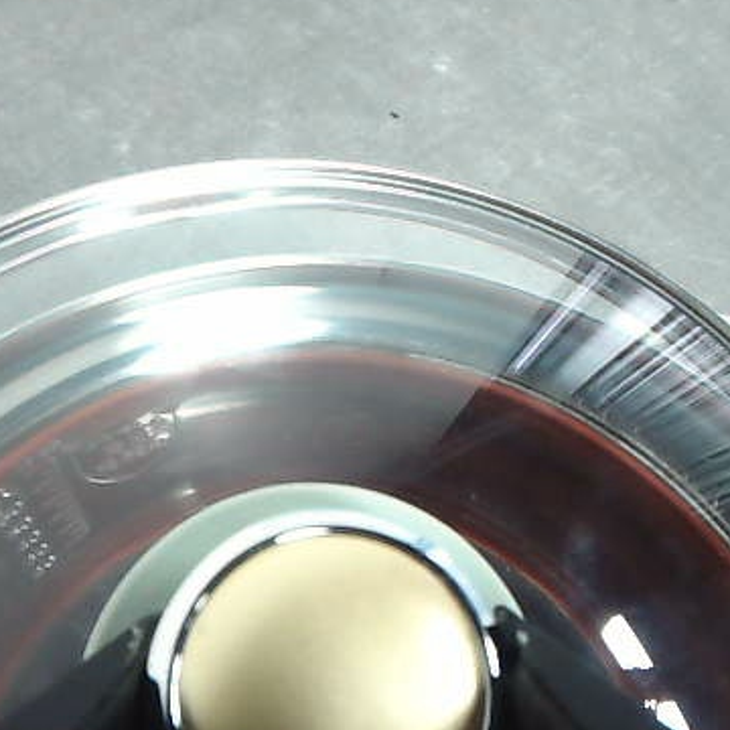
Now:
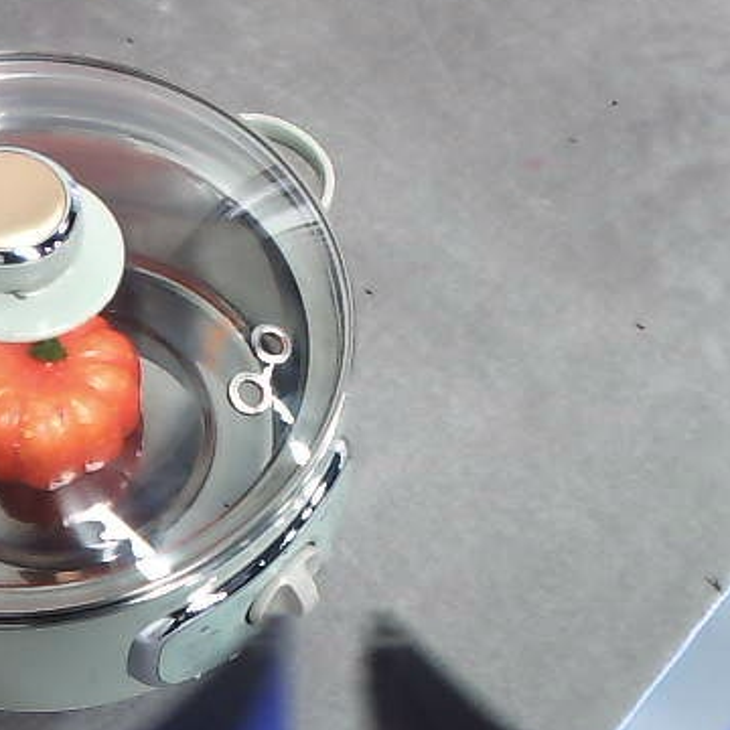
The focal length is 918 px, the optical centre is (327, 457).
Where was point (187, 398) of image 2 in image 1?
hidden
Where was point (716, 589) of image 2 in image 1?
out of view
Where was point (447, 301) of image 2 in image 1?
out of view
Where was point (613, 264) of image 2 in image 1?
out of view
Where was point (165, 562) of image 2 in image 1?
out of view
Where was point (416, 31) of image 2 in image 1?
out of view
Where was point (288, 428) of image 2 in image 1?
out of view
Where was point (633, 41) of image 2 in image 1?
out of view
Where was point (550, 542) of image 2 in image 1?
out of view
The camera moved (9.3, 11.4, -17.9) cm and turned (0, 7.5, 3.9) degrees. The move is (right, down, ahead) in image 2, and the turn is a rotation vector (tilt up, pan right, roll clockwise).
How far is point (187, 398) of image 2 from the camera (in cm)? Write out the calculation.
Same point in image 1: hidden, so can't triangulate
Estimated depth: about 47.7 cm
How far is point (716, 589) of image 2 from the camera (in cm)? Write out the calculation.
Same point in image 1: out of view, so can't triangulate
Estimated depth: about 48.1 cm
